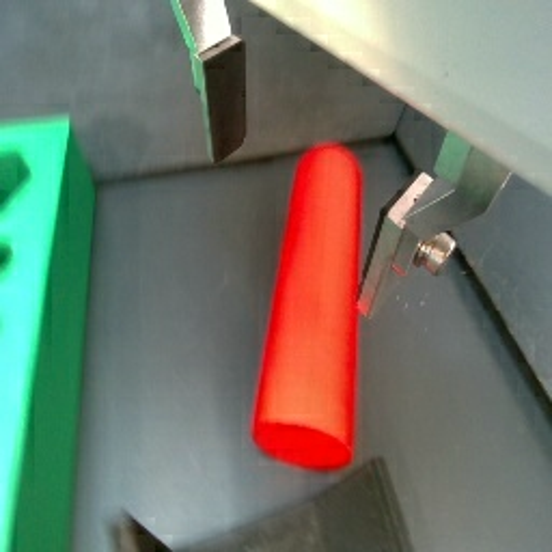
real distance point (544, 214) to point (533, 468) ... 120 mm
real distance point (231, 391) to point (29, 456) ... 100 mm
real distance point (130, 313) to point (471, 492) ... 217 mm
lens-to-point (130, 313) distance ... 223 mm
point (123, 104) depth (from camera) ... 265 mm
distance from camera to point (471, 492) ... 180 mm
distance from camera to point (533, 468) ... 187 mm
